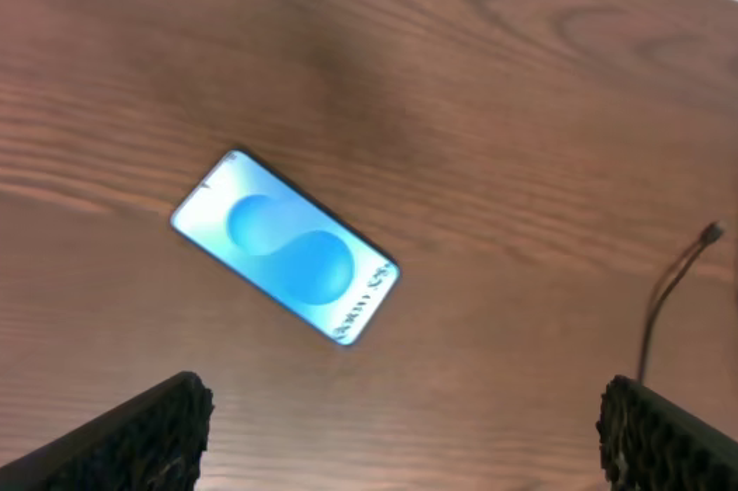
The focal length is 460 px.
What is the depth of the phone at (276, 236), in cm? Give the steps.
Physical span: about 15.5 cm
Opposite edges: (201, 183), (377, 307)
Span in the image = sqrt((377 - 201)^2 + (307 - 183)^2) = 215 px
Distance from the camera = focal length * physical span / span in the image = 460 * 15.5 / 215 = 33.2 cm
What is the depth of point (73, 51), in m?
0.315
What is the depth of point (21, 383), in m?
0.276
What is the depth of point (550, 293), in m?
0.403
